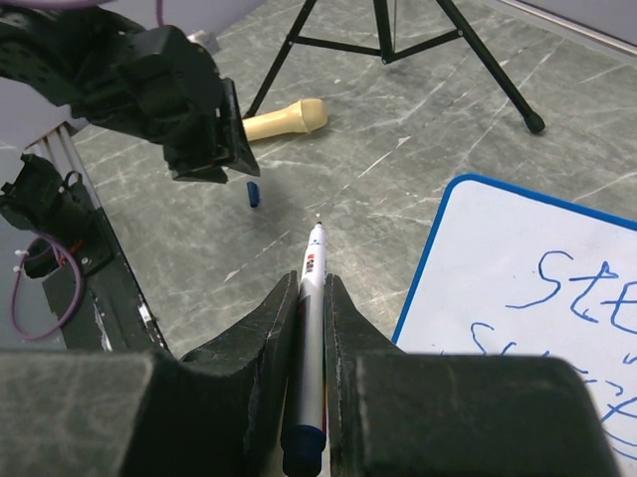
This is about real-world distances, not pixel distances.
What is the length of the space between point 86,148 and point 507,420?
2.835ft

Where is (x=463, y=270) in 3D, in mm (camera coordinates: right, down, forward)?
(119, 30, 339)

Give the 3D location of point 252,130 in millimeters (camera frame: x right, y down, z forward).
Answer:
(-114, -163, 603)

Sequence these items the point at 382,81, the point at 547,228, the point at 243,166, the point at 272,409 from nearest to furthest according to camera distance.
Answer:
the point at 272,409 → the point at 547,228 → the point at 243,166 → the point at 382,81

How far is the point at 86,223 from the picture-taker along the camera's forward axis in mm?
609

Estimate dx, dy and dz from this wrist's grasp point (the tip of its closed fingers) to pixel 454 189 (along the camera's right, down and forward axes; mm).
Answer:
(114, -59, 183)

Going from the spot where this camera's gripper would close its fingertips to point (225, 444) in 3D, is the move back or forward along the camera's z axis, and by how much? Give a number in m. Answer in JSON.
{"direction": "back", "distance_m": 0.096}

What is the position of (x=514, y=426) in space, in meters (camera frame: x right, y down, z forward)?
(0.015, 0.015, 0.031)

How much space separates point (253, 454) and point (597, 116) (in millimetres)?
588

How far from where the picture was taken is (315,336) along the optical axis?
0.367 feet

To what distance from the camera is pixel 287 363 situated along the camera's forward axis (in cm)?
10.3

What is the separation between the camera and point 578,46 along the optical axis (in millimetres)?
554

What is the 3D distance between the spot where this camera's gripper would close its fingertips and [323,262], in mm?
17

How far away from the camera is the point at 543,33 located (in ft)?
1.910

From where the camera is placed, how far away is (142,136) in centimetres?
37.2

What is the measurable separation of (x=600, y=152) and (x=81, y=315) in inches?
28.05

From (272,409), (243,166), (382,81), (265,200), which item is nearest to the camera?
(272,409)

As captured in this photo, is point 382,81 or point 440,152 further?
point 382,81

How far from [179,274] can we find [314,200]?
8.35 inches

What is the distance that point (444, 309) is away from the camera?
35.2 centimetres

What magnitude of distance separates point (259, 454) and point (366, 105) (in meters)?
0.589

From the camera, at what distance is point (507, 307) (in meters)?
0.323

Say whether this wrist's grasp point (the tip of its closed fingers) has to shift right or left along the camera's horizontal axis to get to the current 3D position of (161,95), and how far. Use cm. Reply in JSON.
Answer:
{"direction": "left", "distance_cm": 12.9}

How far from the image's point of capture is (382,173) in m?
0.534

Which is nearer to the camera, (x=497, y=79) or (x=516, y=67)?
(x=497, y=79)

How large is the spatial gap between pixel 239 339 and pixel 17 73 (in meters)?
0.335

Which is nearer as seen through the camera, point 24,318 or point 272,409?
point 272,409
